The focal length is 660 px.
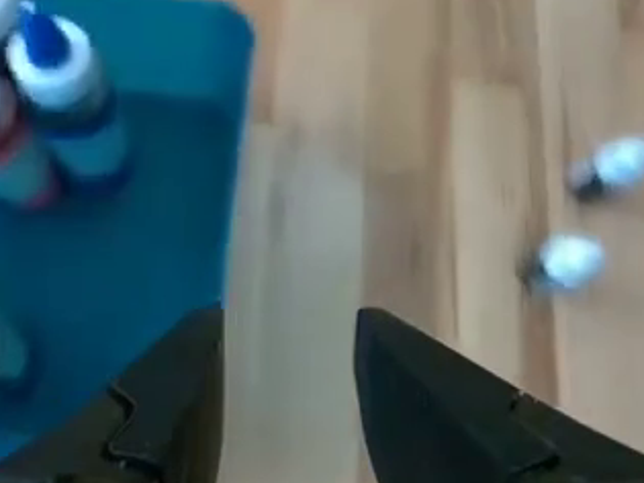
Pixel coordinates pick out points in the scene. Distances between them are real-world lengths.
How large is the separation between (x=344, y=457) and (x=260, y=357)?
0.177 feet

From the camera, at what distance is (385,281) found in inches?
11.99

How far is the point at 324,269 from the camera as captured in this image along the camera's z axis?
0.302m

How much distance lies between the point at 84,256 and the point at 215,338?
0.218 meters

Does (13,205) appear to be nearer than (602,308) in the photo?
Yes

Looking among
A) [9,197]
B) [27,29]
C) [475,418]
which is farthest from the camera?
[9,197]

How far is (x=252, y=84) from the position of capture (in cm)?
32.1

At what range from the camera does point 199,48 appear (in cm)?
27.6

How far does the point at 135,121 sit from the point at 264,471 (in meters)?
0.168

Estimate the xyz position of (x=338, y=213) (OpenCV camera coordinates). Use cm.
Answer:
(0.6, -1.3, 31.0)

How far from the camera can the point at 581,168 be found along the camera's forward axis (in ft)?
1.091

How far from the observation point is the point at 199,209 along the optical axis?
0.301 m

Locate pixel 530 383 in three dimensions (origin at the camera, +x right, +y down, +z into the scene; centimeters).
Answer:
(8.9, 6.2, 30.2)

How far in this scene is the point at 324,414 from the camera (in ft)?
0.935

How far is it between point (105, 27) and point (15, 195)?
7.9 centimetres

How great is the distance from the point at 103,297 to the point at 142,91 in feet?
0.322

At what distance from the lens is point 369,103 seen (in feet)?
1.074

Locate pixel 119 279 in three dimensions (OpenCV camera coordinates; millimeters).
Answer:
(-91, 17, 288)

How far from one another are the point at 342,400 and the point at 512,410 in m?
0.220

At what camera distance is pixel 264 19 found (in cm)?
33.2

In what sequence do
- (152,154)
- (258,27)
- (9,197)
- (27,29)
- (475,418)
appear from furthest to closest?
(258,27)
(152,154)
(9,197)
(27,29)
(475,418)

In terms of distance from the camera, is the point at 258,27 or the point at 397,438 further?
the point at 258,27

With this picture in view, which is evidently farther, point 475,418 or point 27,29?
point 27,29
